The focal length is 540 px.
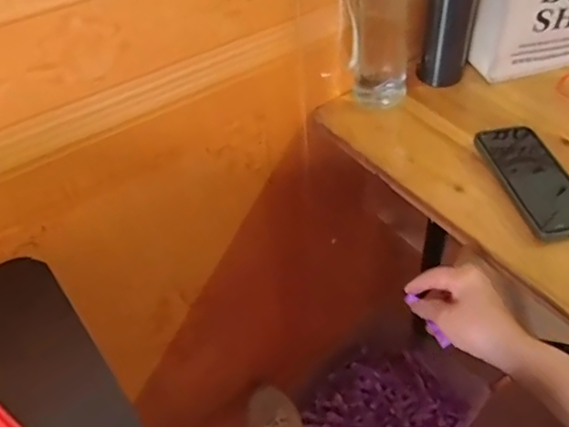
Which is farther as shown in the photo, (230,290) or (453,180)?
(230,290)

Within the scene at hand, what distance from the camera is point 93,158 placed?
567 millimetres

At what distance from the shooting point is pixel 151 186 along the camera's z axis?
2.063 ft

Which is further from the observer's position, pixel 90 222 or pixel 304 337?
pixel 304 337

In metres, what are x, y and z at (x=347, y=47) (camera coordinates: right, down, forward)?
(0.079, -0.203, 0.658)

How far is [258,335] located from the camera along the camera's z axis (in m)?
1.105

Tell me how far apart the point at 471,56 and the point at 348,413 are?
700 mm

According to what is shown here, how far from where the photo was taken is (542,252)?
505 millimetres

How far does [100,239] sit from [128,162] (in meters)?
0.096

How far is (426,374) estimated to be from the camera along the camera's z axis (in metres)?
1.114

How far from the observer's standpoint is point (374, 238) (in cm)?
110.1

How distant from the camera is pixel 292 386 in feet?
3.896

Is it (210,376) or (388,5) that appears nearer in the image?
(388,5)

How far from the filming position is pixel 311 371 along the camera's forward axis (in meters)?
1.192

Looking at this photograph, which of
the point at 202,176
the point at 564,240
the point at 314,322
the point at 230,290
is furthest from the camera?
the point at 314,322

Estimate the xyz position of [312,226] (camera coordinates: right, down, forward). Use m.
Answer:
(0.054, 0.023, 0.967)

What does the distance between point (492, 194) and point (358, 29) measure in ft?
0.795

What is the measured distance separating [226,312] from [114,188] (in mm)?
496

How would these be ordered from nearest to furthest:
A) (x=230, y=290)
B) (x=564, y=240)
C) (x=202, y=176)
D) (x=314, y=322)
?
1. (x=564, y=240)
2. (x=202, y=176)
3. (x=230, y=290)
4. (x=314, y=322)

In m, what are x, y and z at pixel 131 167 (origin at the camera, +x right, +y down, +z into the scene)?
(-0.155, -0.048, 0.596)

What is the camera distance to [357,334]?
1159 mm

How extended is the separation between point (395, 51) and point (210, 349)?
663mm

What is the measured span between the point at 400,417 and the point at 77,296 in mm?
669
